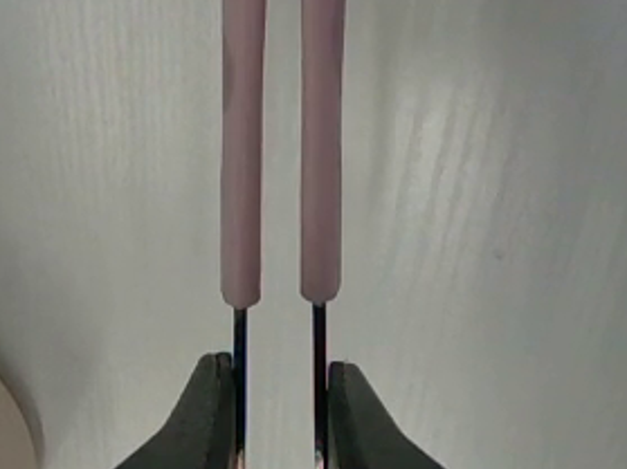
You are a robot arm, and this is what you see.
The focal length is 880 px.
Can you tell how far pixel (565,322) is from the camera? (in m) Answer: 0.238 m.
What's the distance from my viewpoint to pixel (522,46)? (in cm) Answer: 20.5 cm.
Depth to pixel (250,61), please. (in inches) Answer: 5.3 in.
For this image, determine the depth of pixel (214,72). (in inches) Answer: 8.7 in.
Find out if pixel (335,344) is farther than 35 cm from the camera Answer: No.
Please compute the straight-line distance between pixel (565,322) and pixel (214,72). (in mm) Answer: 114 mm.
